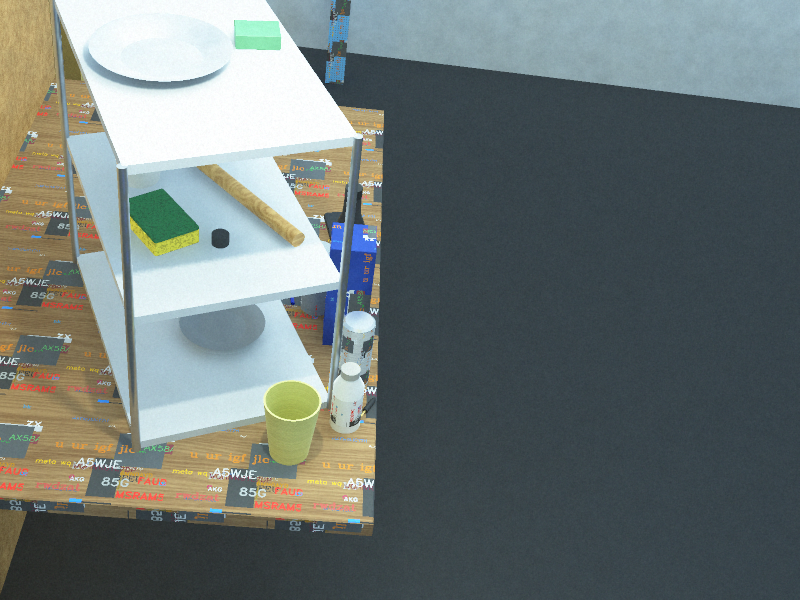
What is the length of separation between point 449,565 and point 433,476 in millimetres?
271

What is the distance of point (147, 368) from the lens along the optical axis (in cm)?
186.3

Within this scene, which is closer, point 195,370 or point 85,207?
point 195,370

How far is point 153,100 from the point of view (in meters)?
1.547

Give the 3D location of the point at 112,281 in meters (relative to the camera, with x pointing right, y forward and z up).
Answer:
(-0.506, 2.019, 0.033)

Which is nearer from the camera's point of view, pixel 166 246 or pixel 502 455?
pixel 166 246

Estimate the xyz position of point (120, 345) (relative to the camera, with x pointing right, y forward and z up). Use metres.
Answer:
(-0.462, 1.897, -0.075)

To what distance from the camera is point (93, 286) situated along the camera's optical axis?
2003 millimetres

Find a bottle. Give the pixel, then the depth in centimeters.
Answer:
[347, 399], 177.2 centimeters

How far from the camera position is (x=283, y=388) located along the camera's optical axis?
5.720ft

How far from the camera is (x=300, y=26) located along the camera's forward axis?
445.6cm

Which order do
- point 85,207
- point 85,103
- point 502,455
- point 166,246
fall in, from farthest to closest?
point 502,455 > point 85,103 > point 85,207 > point 166,246

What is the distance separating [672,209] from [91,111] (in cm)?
215.9

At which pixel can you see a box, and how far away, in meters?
(257,35), 1.673 meters

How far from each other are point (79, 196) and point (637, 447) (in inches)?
62.84

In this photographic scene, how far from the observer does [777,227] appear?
390.4cm

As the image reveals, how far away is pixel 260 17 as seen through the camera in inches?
69.53

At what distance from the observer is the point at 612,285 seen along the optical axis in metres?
3.552

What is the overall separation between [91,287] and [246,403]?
38.8 cm
